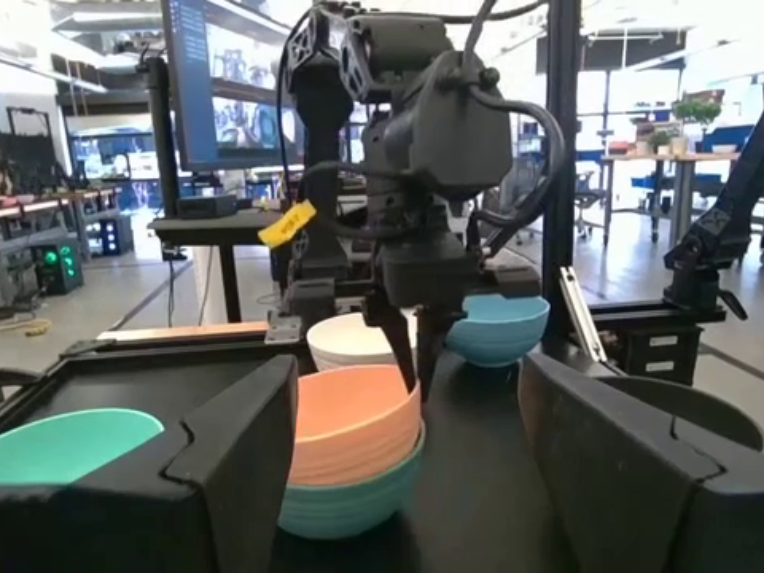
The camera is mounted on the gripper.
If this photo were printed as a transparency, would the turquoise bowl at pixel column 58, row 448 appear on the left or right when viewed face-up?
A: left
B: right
A
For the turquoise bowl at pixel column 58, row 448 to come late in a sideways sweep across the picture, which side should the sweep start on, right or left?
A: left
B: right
B
